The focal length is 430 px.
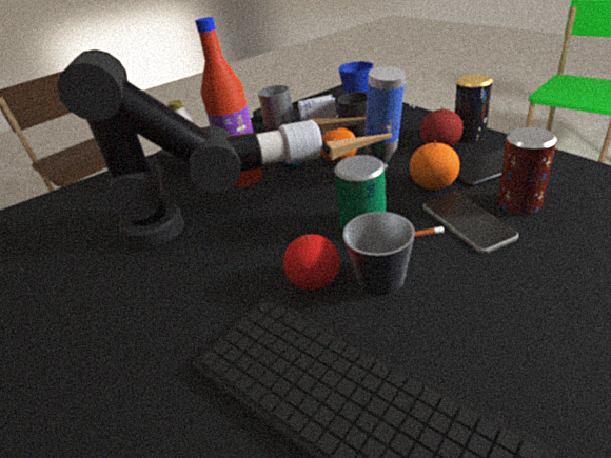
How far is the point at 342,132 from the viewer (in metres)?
0.832

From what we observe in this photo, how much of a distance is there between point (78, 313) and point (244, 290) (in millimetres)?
239

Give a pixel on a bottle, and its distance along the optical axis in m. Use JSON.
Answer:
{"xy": [383, 110], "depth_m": 0.691}

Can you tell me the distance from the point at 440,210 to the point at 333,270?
236 mm

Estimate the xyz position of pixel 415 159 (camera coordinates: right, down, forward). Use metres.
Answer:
(0.188, -0.119, 0.721)

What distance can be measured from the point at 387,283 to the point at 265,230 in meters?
0.253

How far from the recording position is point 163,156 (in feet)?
2.924

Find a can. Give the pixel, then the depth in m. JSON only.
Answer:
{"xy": [473, 105], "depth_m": 0.819}

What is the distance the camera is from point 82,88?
568mm

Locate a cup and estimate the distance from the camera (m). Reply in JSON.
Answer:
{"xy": [379, 239], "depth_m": 0.592}

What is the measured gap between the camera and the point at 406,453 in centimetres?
38.5

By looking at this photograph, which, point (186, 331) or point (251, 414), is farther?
point (186, 331)

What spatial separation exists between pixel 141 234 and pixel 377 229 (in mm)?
383

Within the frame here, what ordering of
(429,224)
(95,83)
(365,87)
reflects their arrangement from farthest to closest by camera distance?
(365,87) → (429,224) → (95,83)

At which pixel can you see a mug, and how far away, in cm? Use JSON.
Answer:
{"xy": [276, 106], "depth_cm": 94.7}

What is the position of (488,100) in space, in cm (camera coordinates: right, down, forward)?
(35.9, -25.2, 82.0)

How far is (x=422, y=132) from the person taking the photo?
0.843m

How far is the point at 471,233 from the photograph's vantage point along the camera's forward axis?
627 millimetres

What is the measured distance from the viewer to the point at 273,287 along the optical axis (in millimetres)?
605

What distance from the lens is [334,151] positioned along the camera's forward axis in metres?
0.674

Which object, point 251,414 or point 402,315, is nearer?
point 251,414
